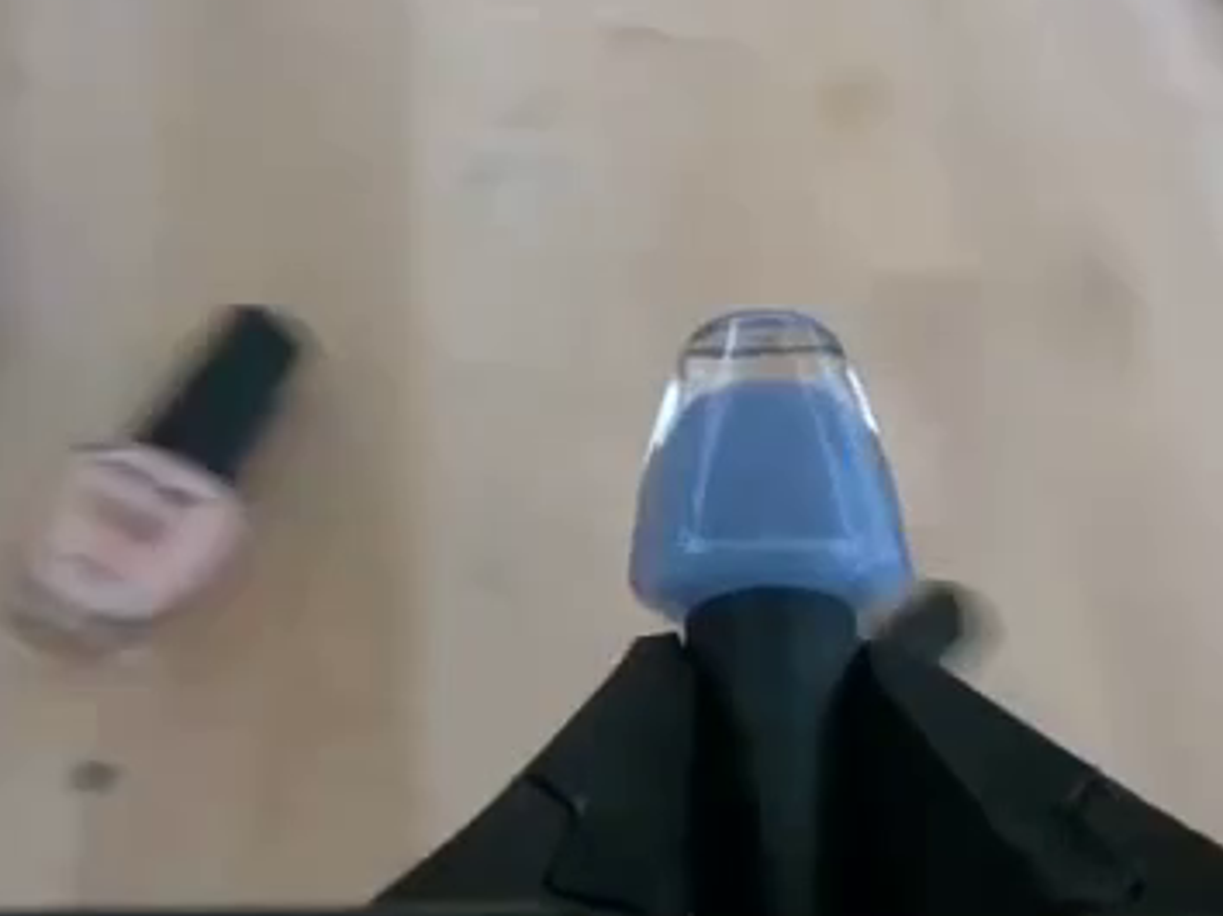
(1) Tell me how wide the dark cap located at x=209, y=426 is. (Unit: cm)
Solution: 1.4 cm.
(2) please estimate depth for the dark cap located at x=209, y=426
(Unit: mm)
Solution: 171 mm.
